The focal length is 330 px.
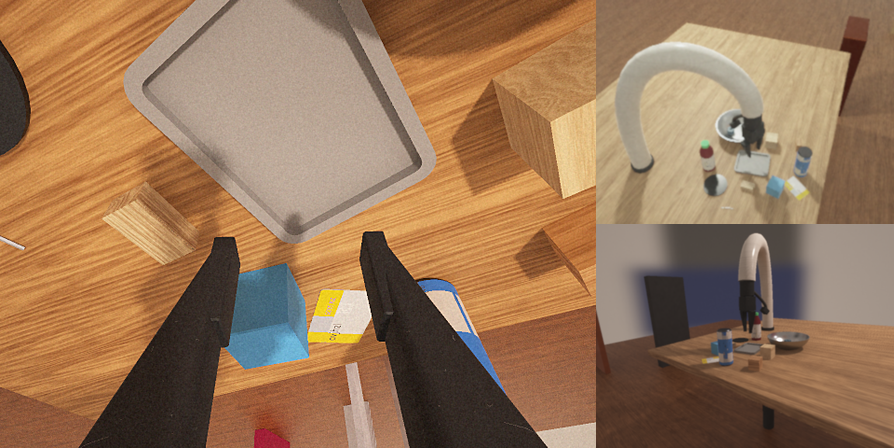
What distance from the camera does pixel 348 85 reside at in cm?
15.8

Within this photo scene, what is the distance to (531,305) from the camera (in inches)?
11.95

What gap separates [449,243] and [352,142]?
11.8cm

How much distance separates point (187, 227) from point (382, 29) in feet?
0.503

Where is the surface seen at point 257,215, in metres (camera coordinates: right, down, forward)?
(-0.024, -0.005, 0.201)

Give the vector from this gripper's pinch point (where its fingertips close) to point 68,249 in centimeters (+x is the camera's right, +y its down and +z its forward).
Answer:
(-15.8, 0.9, 11.1)

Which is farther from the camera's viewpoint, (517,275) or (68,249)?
(517,275)

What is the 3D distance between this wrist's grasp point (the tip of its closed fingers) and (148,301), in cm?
20.6

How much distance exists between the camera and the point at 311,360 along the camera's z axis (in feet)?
1.170

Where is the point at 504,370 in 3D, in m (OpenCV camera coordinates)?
(1.452, 1.033, 2.336)

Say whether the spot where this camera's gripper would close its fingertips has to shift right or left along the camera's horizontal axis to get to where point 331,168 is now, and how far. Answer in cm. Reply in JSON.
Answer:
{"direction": "right", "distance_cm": 1.9}

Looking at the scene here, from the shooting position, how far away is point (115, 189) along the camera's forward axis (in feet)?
0.643

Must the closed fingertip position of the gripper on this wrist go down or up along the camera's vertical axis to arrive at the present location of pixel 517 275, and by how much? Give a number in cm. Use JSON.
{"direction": "down", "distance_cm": 3.3}

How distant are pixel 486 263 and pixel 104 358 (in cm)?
36.3

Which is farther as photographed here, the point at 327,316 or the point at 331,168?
the point at 327,316

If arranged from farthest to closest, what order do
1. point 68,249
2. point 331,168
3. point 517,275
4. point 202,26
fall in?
point 517,275, point 68,249, point 331,168, point 202,26

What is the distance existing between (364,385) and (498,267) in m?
2.442

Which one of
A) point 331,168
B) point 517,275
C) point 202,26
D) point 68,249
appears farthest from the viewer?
point 517,275

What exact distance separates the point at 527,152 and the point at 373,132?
7.7cm

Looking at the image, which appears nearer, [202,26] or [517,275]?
[202,26]

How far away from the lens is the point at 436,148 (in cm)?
18.7

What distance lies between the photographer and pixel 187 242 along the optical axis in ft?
0.674

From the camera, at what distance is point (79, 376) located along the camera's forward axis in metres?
0.358

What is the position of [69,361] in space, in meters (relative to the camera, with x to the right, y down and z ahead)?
(-0.231, 0.139, 0.335)

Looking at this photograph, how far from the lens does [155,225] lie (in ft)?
0.633

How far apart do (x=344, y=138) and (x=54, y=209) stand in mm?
180

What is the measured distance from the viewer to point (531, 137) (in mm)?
153
